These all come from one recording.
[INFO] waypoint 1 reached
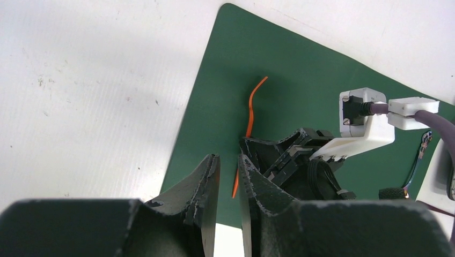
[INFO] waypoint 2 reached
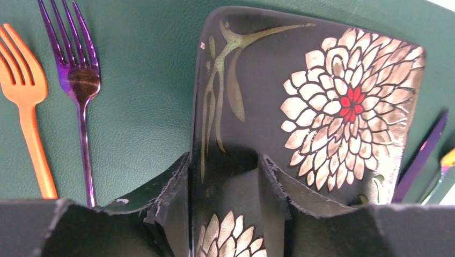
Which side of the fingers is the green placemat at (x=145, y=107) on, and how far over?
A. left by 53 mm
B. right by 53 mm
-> A
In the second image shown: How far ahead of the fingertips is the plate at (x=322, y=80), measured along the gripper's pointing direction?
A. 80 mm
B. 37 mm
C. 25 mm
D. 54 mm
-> B
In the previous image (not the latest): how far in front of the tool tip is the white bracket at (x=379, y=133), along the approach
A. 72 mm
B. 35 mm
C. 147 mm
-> B
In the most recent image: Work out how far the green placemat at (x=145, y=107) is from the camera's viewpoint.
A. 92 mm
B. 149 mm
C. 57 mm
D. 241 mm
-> B
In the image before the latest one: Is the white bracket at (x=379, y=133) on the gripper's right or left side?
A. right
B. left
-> A
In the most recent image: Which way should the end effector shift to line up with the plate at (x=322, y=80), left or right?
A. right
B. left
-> A
